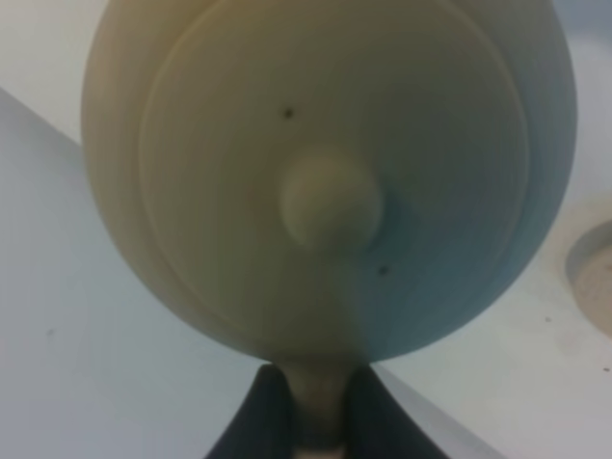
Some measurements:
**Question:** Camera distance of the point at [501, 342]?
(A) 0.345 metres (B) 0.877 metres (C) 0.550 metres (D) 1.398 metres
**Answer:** (A)

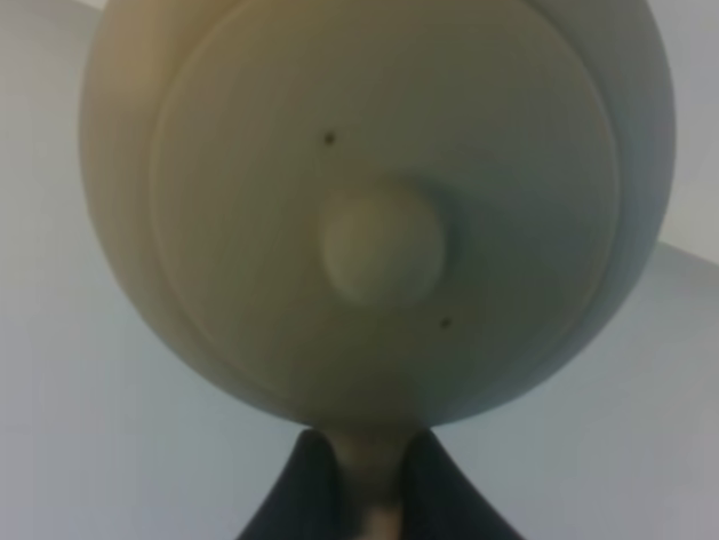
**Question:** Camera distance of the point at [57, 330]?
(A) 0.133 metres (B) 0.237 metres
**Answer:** (B)

